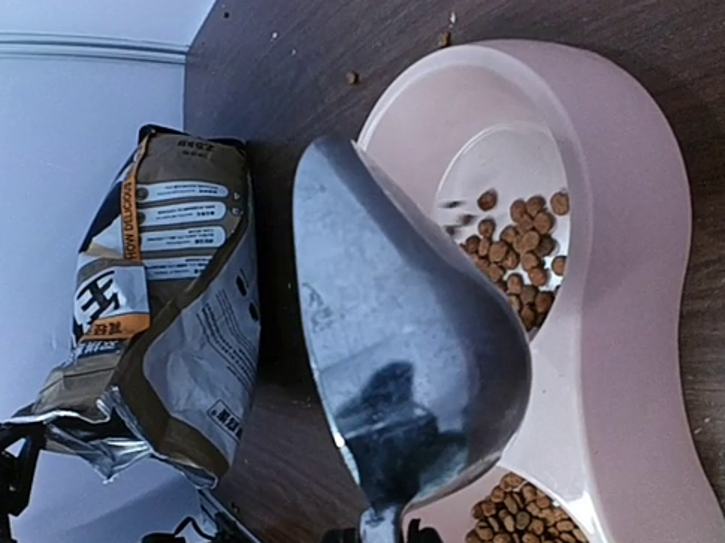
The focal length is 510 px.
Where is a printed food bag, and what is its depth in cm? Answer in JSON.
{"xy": [154, 379], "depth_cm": 30.3}
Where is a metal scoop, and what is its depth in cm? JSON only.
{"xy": [417, 347], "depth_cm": 8.4}
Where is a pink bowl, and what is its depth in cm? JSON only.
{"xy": [520, 117], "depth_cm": 19.8}
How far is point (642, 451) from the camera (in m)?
0.141
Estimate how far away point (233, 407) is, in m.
0.355
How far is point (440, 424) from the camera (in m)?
0.081
